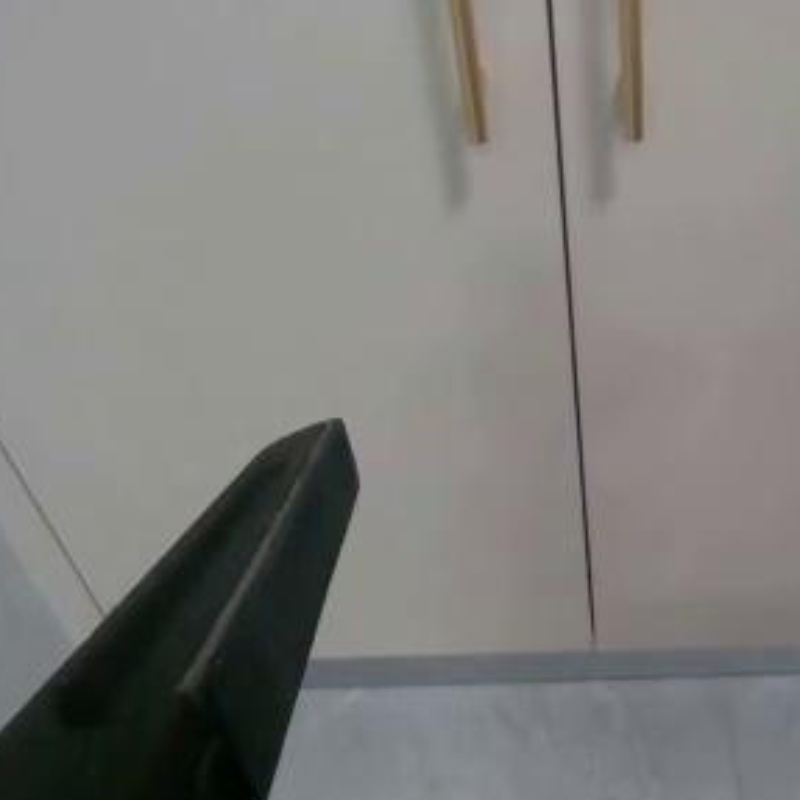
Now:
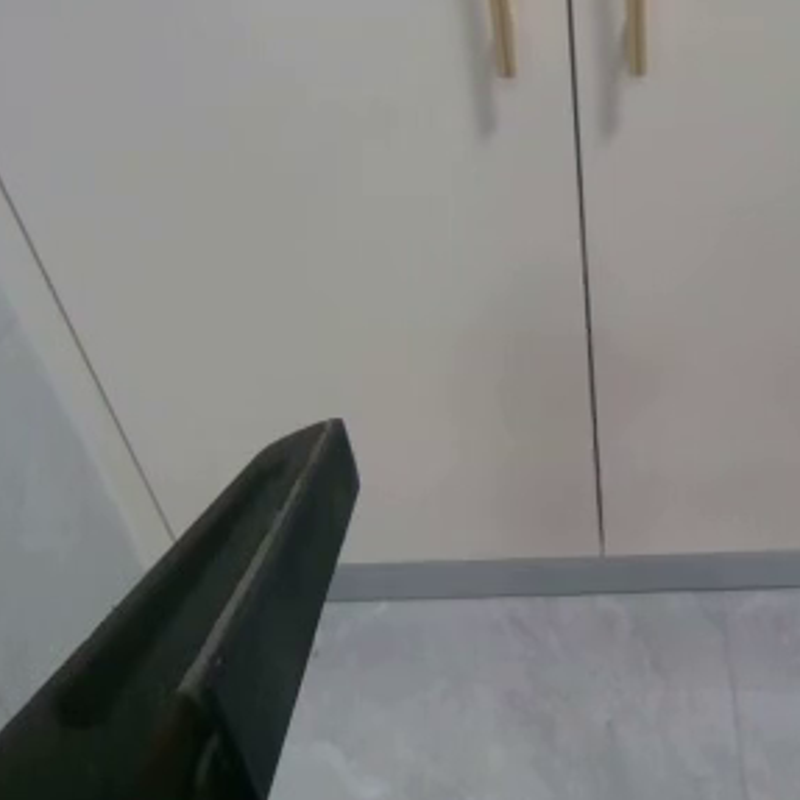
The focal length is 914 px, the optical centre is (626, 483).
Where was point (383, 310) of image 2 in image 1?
[341, 396]
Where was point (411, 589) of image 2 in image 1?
[384, 676]
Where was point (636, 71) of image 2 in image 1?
[633, 134]
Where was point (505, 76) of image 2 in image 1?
[478, 138]
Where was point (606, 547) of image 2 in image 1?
[598, 641]
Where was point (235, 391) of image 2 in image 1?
[175, 482]
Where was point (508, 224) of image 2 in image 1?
[484, 303]
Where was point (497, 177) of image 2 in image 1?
[470, 250]
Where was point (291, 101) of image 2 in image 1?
[224, 166]
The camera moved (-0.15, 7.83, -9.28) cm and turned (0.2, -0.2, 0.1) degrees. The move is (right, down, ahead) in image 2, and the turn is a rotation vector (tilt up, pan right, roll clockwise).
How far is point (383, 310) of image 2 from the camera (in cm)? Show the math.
Match in image 1: (341, 396)
Lens distortion: small
Without the rotation = (341, 396) rotated by (-0.2, 0.2, -0.1) degrees = (344, 400)
Shift in y = 400 - 310 = 90 px
Pixels from centre = 400 - 483 = -83 px
Depth = (focal length · move down - pixels from centre · move ahead) / shift = (914 · 7.83 - (-83) · (-9.28)) / 90 = (7156.62 - 770.24) / 90 = 6386.38 / 90 = 71.0 cm
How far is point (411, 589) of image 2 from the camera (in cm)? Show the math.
Match in image 1: (384, 676)
Lens distortion: small
Without the rotation = (384, 676) rotated by (-0.2, 0.2, -0.1) degrees = (388, 680)
Shift in y = 680 - 589 = 91 px
Pixels from centre = 680 - 483 = 197 px
Depth = (focal length · move down - pixels from centre · move ahead) / shift = (914 · 7.83 - 197 · (-9.28)) / 91 = (7156.62 - (-1828.16)) / 91 = 8984.78 / 91 = 98.7 cm
